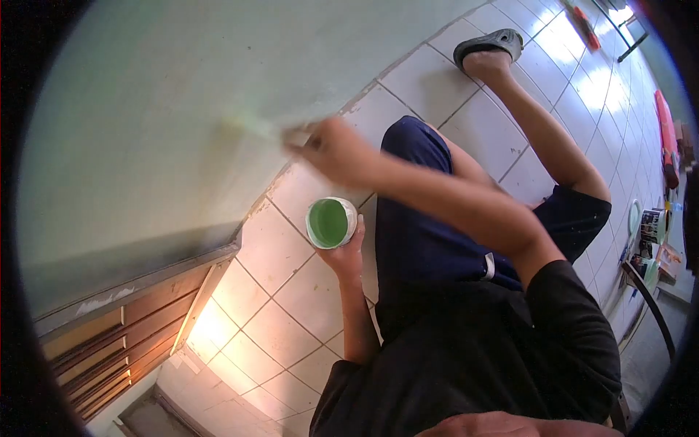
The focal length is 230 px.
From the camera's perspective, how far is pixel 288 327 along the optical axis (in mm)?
603

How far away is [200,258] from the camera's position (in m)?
0.452

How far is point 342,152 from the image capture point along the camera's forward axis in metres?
0.230

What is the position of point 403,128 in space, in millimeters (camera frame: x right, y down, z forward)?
(86, -172, 398)

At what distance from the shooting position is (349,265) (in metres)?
0.435

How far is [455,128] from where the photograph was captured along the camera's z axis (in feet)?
1.699

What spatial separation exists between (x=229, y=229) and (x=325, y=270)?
29.5cm

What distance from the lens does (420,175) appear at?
0.238 meters

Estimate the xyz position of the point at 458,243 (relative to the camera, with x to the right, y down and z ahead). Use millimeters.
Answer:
(192, 47, 400)

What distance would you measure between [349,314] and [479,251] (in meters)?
0.300

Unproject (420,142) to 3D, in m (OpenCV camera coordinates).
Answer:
(0.113, -0.140, 0.385)

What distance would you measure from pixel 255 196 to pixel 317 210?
0.763 ft

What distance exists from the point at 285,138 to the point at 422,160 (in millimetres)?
242

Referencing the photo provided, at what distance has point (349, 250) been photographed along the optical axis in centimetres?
43.1

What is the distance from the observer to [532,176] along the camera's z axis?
1.614ft

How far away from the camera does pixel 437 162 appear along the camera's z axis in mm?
391
